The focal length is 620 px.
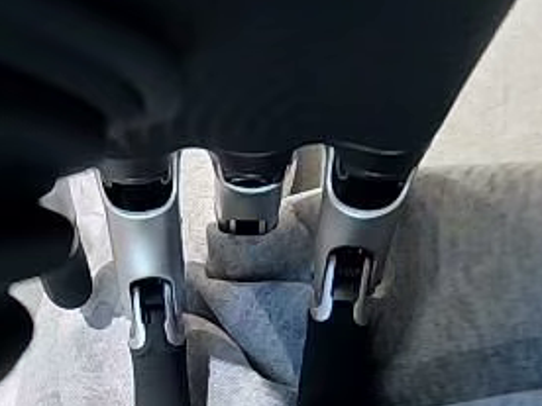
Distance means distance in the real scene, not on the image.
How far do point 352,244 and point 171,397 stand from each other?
0.157 ft

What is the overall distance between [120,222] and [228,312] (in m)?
0.04

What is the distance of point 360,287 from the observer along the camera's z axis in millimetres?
122

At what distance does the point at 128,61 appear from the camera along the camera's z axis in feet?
0.23

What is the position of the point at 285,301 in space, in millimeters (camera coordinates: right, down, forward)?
(3, 22, 140)

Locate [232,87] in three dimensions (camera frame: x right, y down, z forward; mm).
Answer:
(-5, -14, 82)

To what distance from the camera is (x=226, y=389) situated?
0.13m

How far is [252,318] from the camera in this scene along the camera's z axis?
140 millimetres

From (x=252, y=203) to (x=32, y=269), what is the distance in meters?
0.06

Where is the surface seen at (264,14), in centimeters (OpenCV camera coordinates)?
(-0.1, -2.0, 7.2)

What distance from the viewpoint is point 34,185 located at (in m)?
0.07

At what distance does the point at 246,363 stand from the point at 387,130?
2.61 inches

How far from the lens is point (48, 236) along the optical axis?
0.07 m

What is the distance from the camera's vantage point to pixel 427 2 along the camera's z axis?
7.3 cm

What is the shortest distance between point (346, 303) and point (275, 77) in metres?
0.06

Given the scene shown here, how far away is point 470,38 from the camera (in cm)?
7.9

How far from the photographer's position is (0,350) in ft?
0.23
